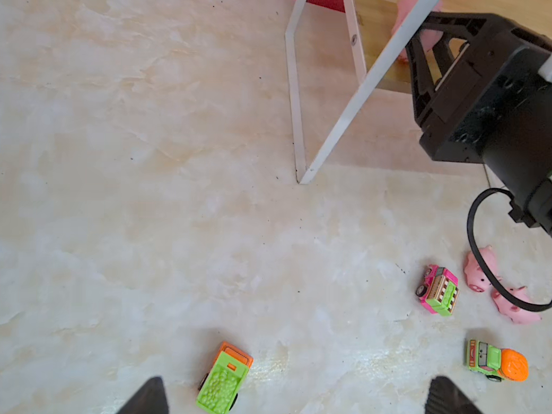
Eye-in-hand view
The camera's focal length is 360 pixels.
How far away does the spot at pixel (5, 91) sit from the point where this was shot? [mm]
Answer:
340 mm.
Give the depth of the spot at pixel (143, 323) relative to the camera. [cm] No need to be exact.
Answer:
31 cm.
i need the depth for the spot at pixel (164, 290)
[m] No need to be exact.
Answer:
0.32 m.
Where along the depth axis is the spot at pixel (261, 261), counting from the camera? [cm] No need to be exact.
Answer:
35 cm.
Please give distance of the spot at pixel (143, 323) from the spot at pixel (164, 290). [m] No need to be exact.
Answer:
0.03 m.
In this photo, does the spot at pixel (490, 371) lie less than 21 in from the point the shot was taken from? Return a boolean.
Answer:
True
